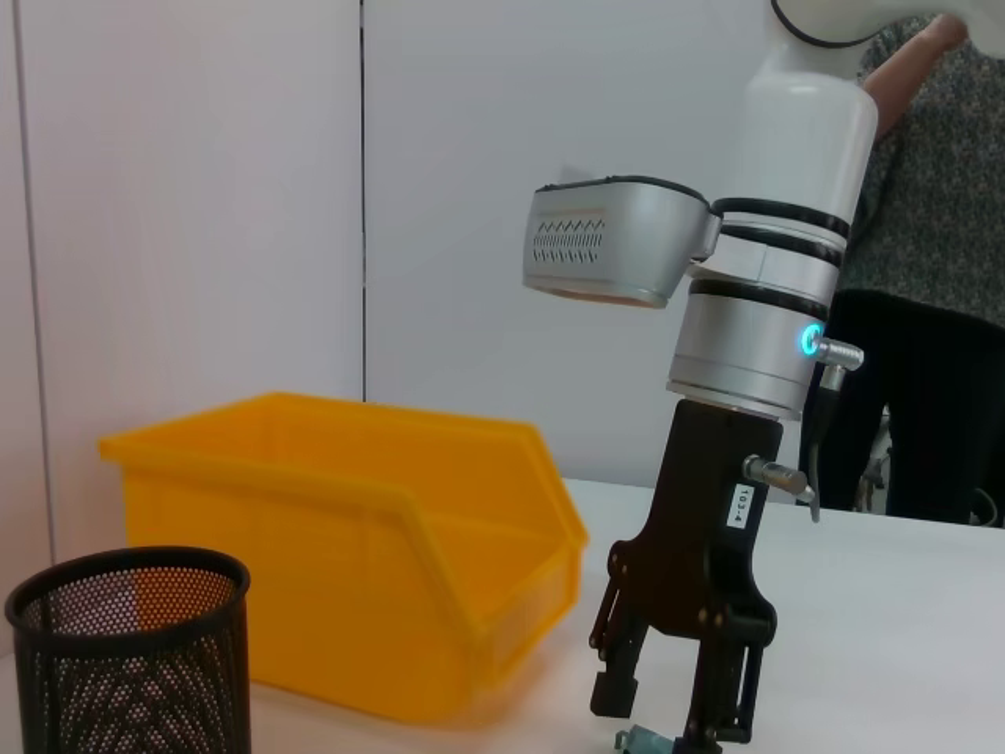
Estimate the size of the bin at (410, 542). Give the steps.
Real size ≈ 23.8 cm
Opposite edges: (128, 528), (576, 587)
Size in pixels = √((576 − 128)² + (587 − 528)²) = 452 px
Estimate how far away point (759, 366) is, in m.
0.362
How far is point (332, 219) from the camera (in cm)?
83.1
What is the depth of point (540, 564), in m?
0.490
